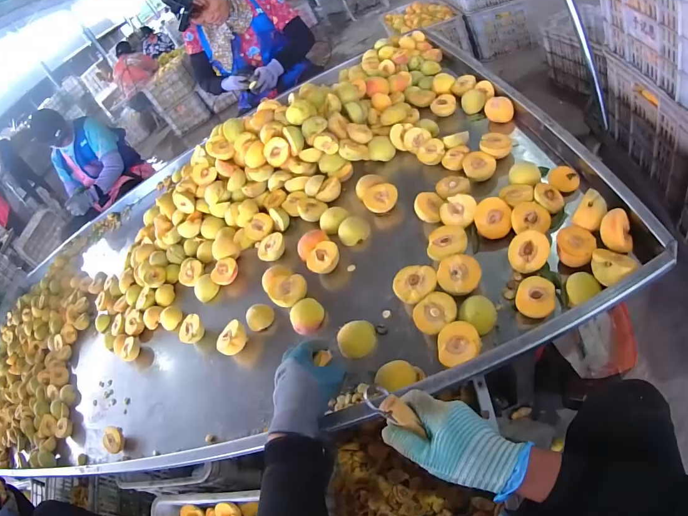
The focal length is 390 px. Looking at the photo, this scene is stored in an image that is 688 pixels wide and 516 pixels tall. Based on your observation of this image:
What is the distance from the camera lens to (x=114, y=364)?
807 millimetres

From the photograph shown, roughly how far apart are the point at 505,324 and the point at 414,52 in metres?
0.871

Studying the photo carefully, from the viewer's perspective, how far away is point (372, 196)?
0.704 meters

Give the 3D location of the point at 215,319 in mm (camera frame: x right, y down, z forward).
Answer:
(-254, 123, 730)

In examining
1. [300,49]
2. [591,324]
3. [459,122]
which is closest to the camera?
[591,324]

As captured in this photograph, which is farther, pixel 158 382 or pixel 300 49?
pixel 300 49

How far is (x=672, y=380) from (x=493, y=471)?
27.59 inches

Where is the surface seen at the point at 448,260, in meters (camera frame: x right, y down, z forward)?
(0.151, 0.004, 0.544)

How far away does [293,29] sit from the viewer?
131.5 cm

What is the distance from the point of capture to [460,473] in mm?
299

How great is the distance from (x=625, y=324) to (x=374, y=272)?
0.480 m

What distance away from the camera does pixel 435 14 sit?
1.608 m

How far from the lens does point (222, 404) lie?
61.0 cm

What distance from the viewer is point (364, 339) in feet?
1.828

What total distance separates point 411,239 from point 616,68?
2.227ft

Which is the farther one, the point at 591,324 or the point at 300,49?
the point at 300,49

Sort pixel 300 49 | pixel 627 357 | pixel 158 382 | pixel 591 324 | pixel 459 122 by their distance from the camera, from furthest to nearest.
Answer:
1. pixel 300 49
2. pixel 459 122
3. pixel 158 382
4. pixel 591 324
5. pixel 627 357

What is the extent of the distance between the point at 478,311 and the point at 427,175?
0.355 metres

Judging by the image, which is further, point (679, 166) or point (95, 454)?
point (95, 454)

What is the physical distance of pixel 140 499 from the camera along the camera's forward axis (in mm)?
918

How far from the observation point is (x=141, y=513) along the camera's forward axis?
2.841 feet

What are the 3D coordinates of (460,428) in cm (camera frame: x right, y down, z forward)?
(10.6, 15.8, 32.0)

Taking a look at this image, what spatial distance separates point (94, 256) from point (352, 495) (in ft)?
4.362
